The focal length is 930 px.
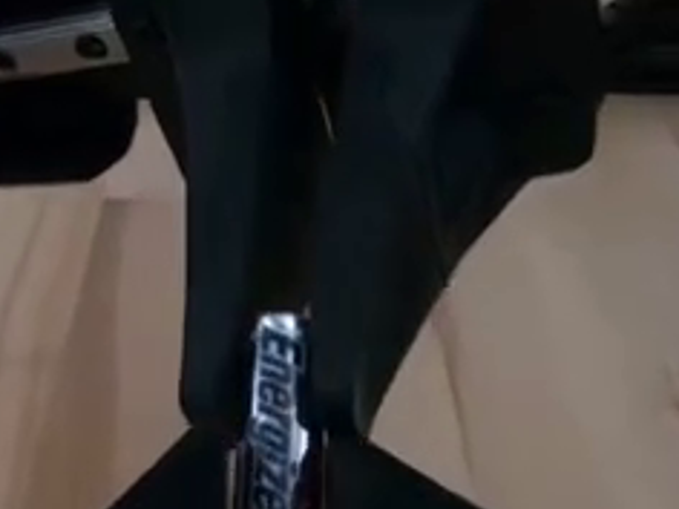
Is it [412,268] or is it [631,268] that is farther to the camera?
[631,268]

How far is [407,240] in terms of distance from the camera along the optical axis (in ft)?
0.381

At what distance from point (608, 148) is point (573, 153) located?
349 mm

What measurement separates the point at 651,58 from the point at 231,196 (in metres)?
0.461

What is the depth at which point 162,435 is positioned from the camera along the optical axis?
0.303 metres

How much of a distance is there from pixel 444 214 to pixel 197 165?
0.108ft

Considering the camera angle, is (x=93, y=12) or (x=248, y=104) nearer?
(x=248, y=104)

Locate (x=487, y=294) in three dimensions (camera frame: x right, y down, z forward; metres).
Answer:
(0.057, 0.016, 0.381)

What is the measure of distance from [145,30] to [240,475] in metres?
0.074

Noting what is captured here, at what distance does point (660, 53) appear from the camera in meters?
0.533

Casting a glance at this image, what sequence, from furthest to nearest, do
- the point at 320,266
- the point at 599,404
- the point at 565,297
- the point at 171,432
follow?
1. the point at 565,297
2. the point at 599,404
3. the point at 171,432
4. the point at 320,266

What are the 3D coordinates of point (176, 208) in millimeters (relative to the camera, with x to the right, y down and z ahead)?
(-74, -21, 416)

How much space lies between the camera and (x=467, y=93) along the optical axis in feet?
0.426

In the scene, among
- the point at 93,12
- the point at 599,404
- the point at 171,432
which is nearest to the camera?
the point at 93,12

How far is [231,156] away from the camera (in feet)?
0.398

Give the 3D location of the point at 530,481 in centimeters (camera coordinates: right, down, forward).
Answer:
(5.9, 7.2, 30.3)

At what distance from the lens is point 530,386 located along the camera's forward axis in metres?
0.340

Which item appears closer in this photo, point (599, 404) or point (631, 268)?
point (599, 404)

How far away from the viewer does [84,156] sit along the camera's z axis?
0.193 m

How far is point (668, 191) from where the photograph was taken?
1.501 ft

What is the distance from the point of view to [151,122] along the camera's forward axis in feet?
1.575

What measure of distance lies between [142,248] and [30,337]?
0.227 feet
